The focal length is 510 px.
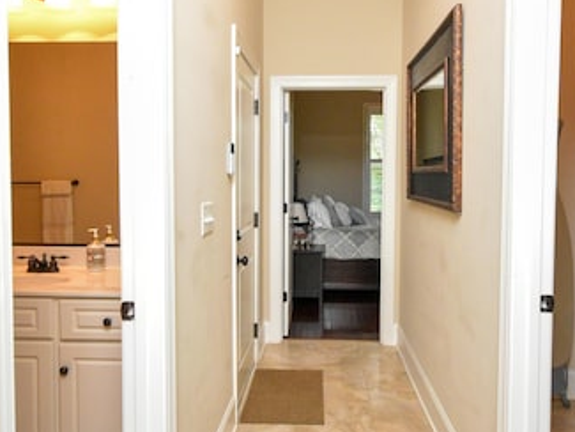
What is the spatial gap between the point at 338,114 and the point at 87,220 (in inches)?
219

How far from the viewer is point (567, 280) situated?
2.87 meters

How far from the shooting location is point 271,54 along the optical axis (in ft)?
13.2

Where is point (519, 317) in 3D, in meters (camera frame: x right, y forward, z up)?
(0.72, 1.58, -0.31)

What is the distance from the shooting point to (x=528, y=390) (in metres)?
1.58

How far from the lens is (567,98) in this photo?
9.71 ft

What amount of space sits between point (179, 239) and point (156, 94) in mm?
482

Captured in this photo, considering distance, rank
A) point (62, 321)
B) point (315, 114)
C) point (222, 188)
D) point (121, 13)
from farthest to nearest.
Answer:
point (315, 114), point (222, 188), point (62, 321), point (121, 13)

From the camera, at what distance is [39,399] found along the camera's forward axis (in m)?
2.05

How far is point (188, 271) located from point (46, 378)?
0.79 m

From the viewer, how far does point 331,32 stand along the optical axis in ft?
13.1

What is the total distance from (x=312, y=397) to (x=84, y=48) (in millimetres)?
2351

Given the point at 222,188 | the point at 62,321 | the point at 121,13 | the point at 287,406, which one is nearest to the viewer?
the point at 121,13

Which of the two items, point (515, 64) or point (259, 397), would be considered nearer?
point (515, 64)

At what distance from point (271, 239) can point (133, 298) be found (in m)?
2.66

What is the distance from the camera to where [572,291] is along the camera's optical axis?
288 centimetres

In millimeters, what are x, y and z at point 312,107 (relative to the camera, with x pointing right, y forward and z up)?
(371, 7537, 1642)

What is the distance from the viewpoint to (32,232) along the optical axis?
2.49 m

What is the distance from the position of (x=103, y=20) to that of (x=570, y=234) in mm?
2835

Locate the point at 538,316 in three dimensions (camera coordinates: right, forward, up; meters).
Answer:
(0.77, 1.56, -0.30)

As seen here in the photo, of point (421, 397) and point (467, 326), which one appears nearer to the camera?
point (467, 326)

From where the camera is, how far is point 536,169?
5.10 feet

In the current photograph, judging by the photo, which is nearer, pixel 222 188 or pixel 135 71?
pixel 135 71
